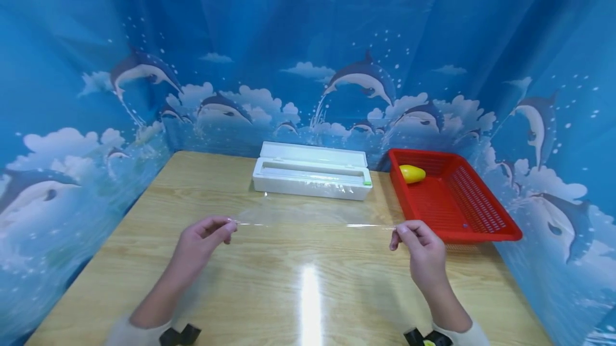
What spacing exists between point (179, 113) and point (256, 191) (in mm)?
348

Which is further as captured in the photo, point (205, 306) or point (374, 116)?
point (374, 116)

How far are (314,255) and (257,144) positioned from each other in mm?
426

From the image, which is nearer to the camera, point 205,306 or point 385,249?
point 205,306

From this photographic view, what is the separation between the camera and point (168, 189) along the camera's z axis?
65.1cm

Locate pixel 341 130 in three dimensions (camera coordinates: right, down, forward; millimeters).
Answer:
(102, -145, 699)

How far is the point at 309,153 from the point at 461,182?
514 millimetres

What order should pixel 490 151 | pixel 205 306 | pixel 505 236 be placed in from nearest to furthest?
pixel 205 306 → pixel 505 236 → pixel 490 151

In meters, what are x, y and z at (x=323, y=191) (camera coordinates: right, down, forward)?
(0.044, 0.060, 0.680)

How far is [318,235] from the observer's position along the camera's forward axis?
1.971 ft

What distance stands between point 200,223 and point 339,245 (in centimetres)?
35.8

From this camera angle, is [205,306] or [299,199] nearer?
[205,306]

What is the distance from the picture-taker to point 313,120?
2.224ft

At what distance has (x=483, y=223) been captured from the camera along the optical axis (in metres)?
0.643

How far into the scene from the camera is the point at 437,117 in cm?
68.3

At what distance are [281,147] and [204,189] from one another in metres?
0.267

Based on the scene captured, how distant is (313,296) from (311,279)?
0.038 meters

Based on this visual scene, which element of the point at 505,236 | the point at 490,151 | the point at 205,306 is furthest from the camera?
the point at 490,151

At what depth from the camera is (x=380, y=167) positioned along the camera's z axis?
822mm

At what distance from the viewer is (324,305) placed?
0.474 meters

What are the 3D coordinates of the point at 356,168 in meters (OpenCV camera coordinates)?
(0.150, -0.018, 0.710)

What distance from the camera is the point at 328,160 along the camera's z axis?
0.717 m

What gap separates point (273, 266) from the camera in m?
0.528
